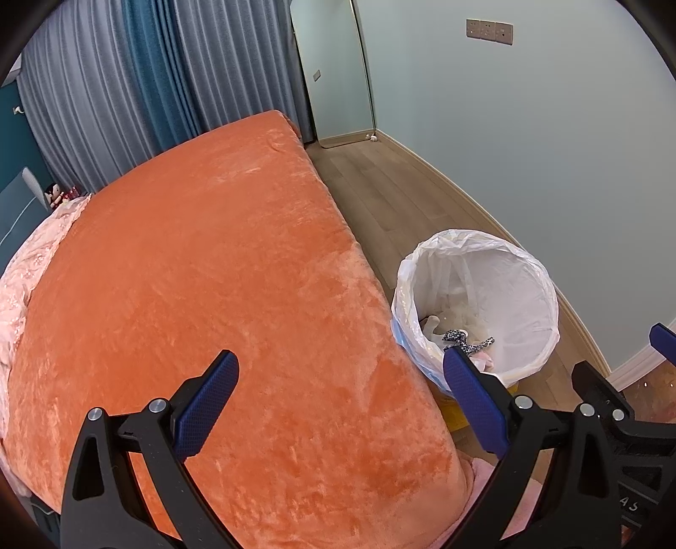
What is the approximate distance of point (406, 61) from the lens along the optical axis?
1.12m

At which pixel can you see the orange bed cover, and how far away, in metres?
[203,270], 0.457 metres

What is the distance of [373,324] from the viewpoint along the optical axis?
1.135ft

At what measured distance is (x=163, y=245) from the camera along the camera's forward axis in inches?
21.18

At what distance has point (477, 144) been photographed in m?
0.97

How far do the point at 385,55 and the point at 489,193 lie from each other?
1.19 meters

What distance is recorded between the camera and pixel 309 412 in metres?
0.27

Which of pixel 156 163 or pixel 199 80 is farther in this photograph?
pixel 199 80

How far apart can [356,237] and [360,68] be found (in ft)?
4.94

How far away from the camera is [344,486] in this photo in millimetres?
209

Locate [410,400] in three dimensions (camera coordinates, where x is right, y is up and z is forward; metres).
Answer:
(0.084, -0.148, 0.271)

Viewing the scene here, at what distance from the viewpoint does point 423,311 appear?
0.47m

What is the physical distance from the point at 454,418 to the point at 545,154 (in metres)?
0.91

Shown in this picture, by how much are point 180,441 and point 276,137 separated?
100.6cm

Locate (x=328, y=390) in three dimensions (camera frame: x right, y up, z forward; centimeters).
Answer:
(-1.2, -13.9, 28.8)

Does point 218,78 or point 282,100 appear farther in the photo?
point 282,100

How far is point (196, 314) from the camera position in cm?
39.1

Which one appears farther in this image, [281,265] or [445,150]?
[445,150]
